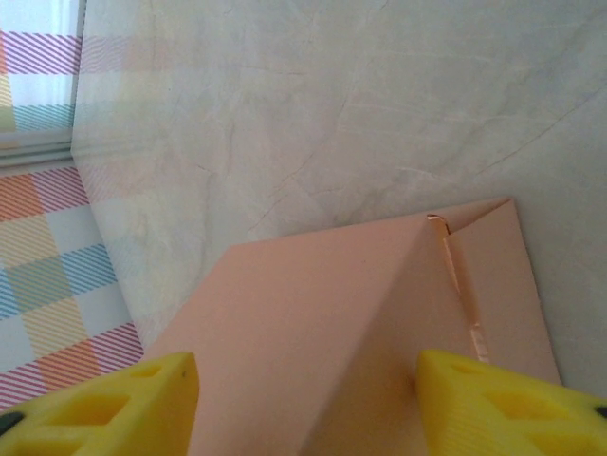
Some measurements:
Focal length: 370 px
Question: How far away from the viewer does the surface at column 496, row 109 sit, in metres? Round it.
Answer: 0.13 m

Question: Using depth, how far is the surface at column 485, row 219 from the surface at column 391, row 57, in metres? Round it.
Answer: 0.08 m

Question: how far is the surface at column 496, row 109 from the surface at column 492, row 373 in real life
(Unit: metres) Round it.
Answer: 0.09 m

